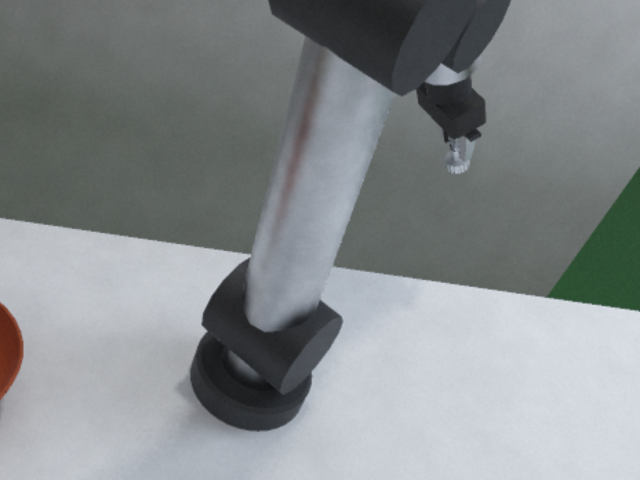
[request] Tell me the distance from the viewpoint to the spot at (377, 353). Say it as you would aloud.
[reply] Thirty-six inches.
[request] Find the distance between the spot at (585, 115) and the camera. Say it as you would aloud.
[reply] Forty-nine inches.
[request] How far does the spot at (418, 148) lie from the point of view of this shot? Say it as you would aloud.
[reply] Forty-nine inches.
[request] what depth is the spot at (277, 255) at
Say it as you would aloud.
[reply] Twenty-six inches.
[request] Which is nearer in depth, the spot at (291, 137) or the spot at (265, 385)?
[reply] The spot at (291, 137).
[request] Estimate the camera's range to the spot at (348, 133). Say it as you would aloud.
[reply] Twenty-two inches.
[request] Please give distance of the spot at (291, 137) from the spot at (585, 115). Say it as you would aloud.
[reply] Thirty-one inches.
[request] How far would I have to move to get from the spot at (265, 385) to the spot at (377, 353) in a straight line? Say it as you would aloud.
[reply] Seven inches.
